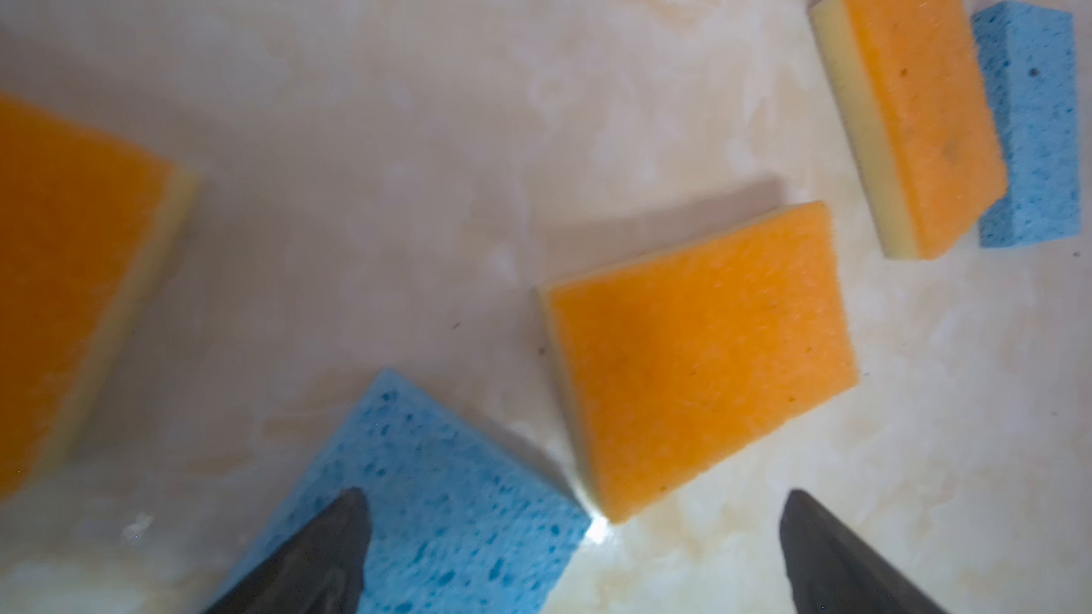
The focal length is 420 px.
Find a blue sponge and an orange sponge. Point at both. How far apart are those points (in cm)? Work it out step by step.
Blue sponge: at (1022, 34), depth: about 22.3 cm
Orange sponge: at (701, 338), depth: about 14.0 cm
Difference in the image plane: about 24.1 cm
Depth difference = 22.3 - 14.0 = 8.3 cm
Total distance = sqrt(difference in the image plane^2 + depth difference^2) = sqrt(24.1^2 + 8.3^2) = 25.5 cm
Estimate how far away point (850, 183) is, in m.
0.194
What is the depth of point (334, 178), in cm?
11.6
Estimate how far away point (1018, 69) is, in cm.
22.2
